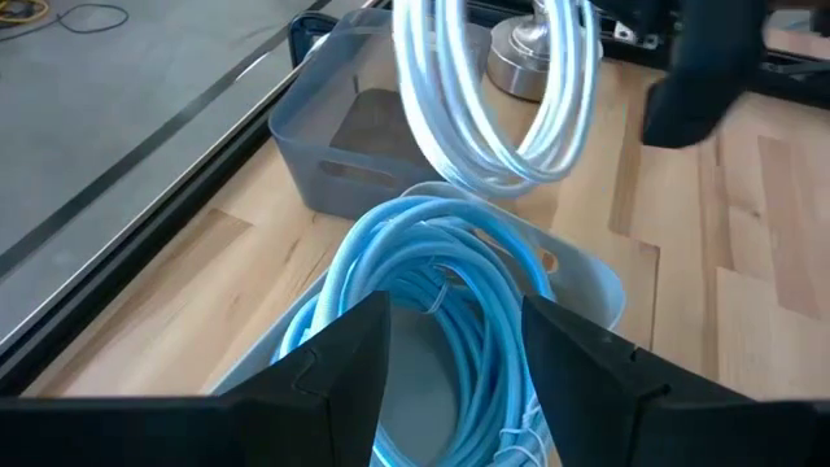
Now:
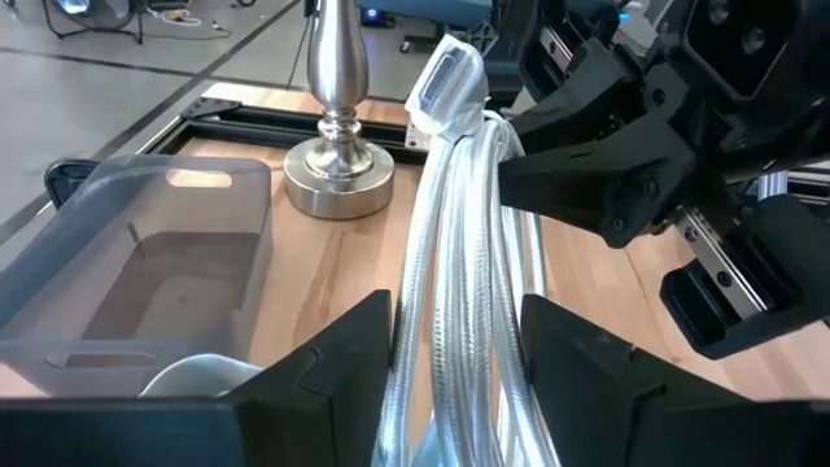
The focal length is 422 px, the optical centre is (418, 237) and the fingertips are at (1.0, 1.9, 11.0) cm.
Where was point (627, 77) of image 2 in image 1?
out of view
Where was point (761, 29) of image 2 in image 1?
out of view
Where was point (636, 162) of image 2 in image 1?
out of view
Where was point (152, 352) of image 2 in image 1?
[389, 171]
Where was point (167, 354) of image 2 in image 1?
[399, 175]
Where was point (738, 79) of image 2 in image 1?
out of view
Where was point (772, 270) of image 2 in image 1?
out of view
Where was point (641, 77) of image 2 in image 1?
out of view
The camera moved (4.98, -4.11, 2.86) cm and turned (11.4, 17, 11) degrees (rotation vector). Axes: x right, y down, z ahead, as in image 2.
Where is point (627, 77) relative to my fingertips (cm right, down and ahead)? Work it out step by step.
Same point in image 1: out of view, so can't triangulate
Depth ≈ 17.5 cm
Right of the camera = (x − centre x) × depth ÷ focal length = (627 − 418) × 17.5 ÷ 422 = 8.7 cm
Down from the camera = (y − centre y) × depth ÷ focal length = (77 − 237) × 17.5 ÷ 422 = -6.6 cm
From the fingertips = (right, down, depth) − fingertips = (8.7, -6.6, 17.5) − (1.0, 1.9, 11.0) = (7.7, -8.5, 6.5) cm
If I closed now, would that point be between the fingertips? no
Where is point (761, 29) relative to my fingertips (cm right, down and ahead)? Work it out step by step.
Same point in image 1: out of view, so can't triangulate
Depth ≈ 13.6 cm
Right of the camera ≈ 11.2 cm
Down from the camera ≈ -6.8 cm
From the fingertips = (right, down, depth) − fingertips = (11.2, -6.8, 13.6) − (1.0, 1.9, 11.0) = (10.2, -8.7, 2.6) cm
If I closed now, would that point be between the fingertips? no
